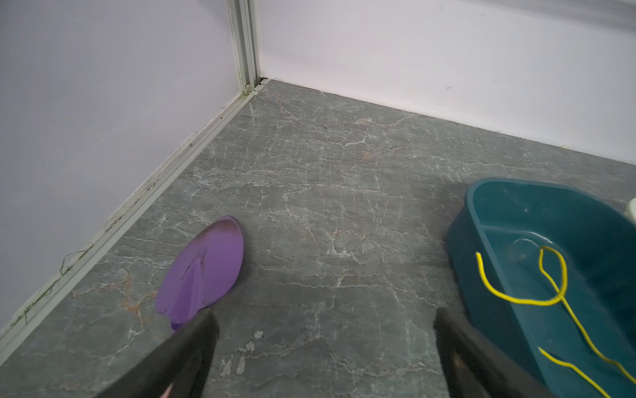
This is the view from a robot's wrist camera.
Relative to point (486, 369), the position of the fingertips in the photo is higher.
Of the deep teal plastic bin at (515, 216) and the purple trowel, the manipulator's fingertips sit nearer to the purple trowel.
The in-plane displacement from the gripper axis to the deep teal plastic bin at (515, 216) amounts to 22.5 cm right and 4.7 cm down.
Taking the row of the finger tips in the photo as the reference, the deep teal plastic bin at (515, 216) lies above it.
